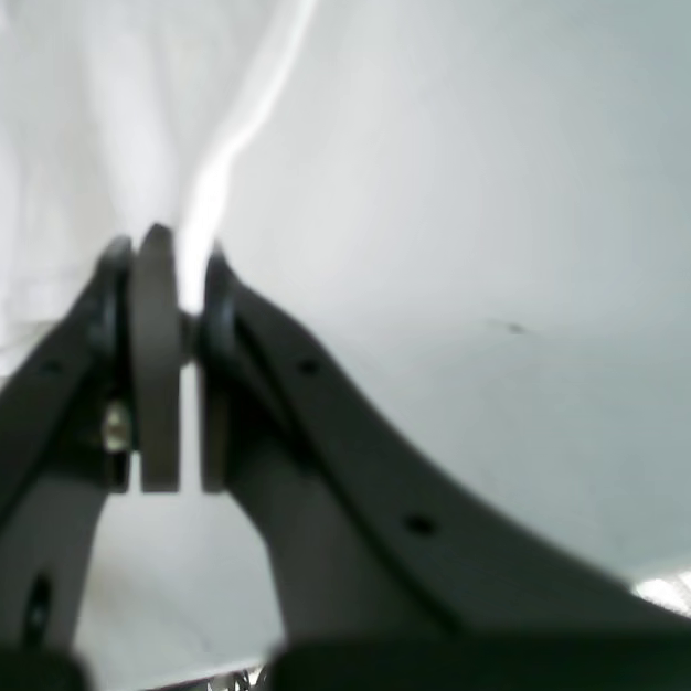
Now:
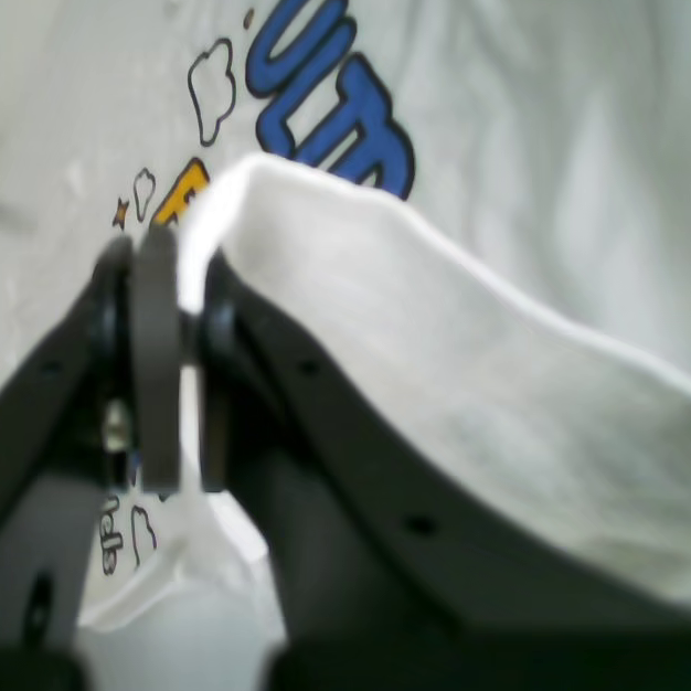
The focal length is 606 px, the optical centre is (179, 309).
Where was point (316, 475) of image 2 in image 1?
on the gripper
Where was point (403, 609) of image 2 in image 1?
on the gripper
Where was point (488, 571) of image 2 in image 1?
on the gripper
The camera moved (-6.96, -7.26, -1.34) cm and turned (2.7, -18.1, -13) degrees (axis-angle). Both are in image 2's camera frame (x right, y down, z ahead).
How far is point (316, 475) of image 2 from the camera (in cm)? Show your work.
Same point in image 1: it moves with the camera, so can't triangulate
Depth ≈ 6.8 cm
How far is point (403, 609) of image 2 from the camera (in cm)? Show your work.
Same point in image 1: it moves with the camera, so can't triangulate
Depth ≈ 5.3 cm
